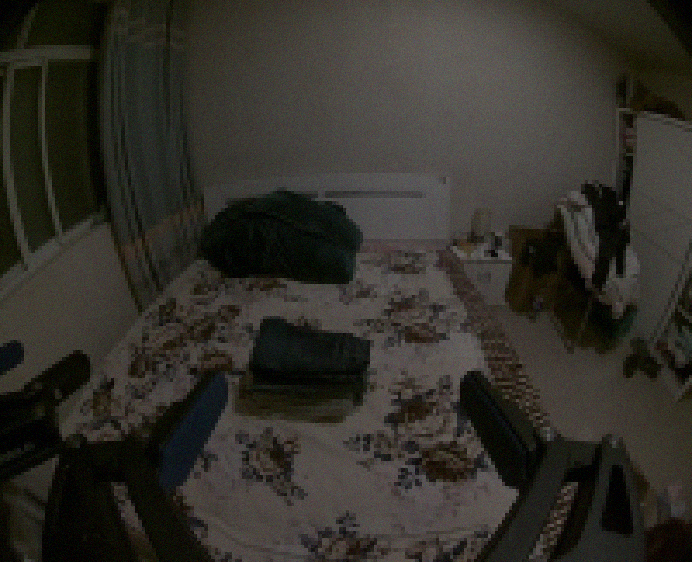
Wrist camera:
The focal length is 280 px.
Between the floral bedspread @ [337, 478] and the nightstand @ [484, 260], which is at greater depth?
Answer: The nightstand.
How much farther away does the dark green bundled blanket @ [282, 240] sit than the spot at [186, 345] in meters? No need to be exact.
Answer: 0.6 meters.
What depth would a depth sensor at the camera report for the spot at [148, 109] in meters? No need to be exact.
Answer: 1.5 meters.
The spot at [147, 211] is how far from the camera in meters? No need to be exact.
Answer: 1.6 meters.
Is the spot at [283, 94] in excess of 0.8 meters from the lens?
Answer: Yes.
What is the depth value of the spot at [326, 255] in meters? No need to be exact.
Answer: 1.8 meters.
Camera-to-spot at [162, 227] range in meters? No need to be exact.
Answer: 1.8 meters.
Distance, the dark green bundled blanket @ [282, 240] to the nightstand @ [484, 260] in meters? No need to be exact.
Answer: 1.4 meters.
